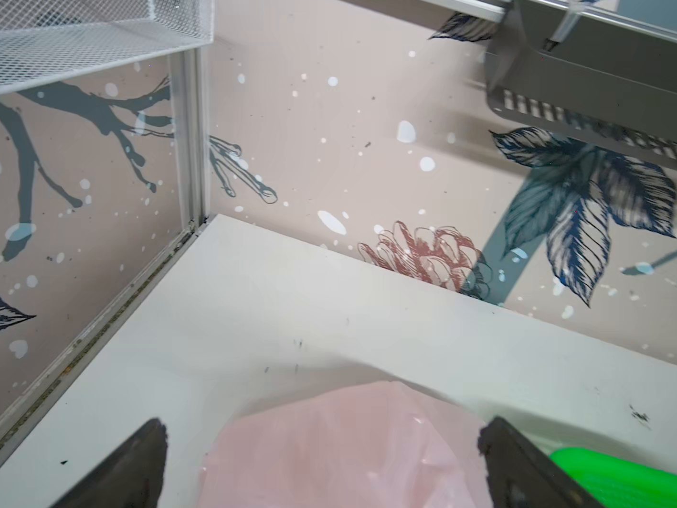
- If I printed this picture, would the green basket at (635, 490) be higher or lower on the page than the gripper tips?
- The green basket at (635, 490) is lower in the picture.
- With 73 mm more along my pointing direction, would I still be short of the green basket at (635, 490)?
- yes
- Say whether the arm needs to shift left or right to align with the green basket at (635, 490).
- From what I can see, right.
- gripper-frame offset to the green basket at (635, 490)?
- Move the gripper 326 mm right, 272 mm down and 131 mm forward.
